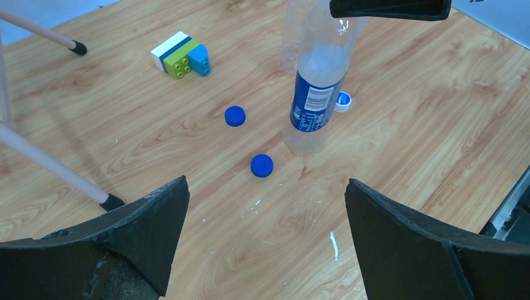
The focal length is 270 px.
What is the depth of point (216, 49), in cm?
47.4
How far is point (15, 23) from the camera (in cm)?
34.1
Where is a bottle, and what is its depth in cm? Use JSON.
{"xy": [330, 34], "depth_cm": 22.1}
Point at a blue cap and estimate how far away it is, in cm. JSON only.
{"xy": [262, 165], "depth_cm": 35.5}
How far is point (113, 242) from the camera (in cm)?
7.5
